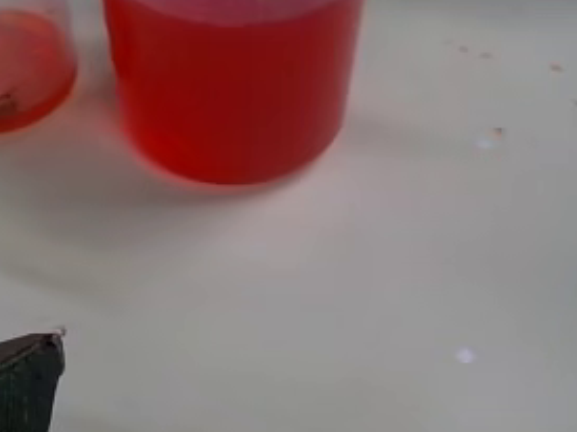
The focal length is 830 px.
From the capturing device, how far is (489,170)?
0.307 meters

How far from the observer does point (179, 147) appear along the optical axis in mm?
283

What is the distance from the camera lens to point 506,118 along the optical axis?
0.326 m

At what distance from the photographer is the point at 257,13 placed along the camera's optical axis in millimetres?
240

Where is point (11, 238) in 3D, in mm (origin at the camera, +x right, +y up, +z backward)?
(-93, -7, -278)

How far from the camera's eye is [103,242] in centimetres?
27.9

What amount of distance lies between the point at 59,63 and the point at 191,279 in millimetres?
100

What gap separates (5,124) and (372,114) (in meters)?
0.137

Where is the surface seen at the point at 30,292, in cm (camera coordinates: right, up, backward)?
(-8.3, -2.5, -26.4)

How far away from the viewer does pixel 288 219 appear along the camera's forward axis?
0.289m

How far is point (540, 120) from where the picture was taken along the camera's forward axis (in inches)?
12.83

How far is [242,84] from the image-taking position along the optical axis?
0.259m

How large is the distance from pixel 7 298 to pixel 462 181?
0.534ft

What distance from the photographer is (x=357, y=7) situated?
27.8 cm

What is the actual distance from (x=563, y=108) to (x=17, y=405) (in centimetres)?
28.7

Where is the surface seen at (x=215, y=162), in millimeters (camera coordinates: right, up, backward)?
(-25, 18, -284)
